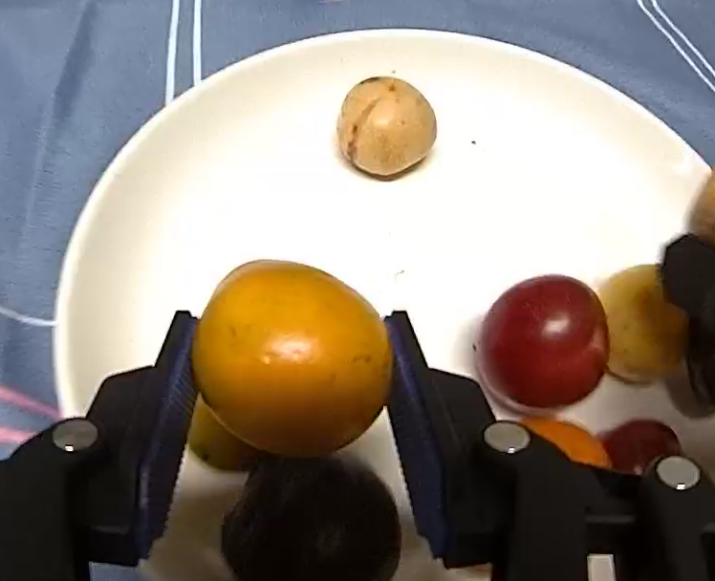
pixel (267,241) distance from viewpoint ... 210 millimeters
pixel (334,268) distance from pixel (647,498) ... 149 millimeters
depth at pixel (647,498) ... 73 millimeters
